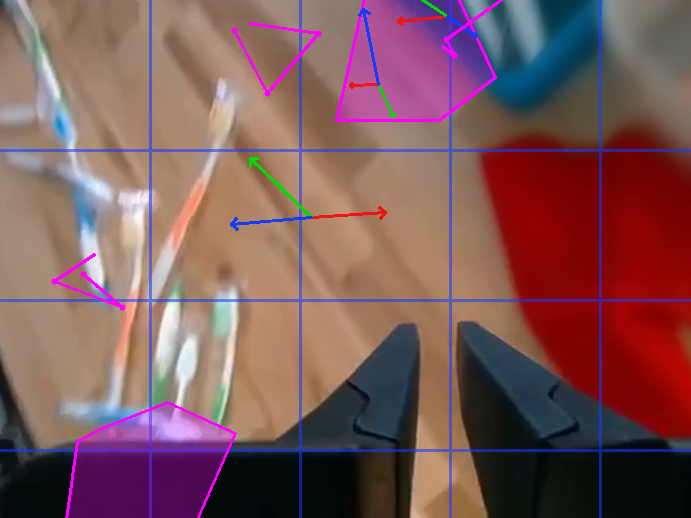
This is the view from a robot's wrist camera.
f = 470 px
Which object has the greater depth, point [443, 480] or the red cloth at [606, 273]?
point [443, 480]
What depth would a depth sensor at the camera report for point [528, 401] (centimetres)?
6.5
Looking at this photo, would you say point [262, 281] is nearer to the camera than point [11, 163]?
Yes
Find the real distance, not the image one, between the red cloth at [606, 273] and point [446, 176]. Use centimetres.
11.4
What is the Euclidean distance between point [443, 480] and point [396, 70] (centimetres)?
26.0
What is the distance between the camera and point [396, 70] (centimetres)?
30.8
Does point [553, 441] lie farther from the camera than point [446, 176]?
No
